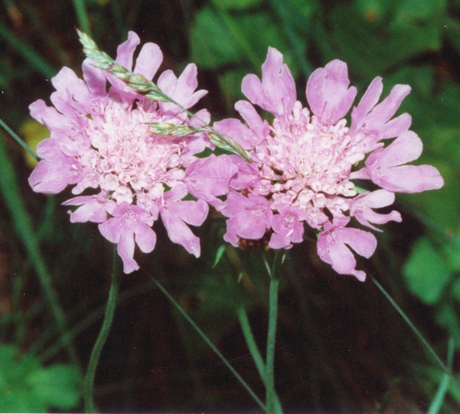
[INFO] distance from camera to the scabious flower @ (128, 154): 0.123 meters
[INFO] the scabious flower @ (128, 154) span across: 0.033 meters
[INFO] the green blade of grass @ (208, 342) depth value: 0.131 meters
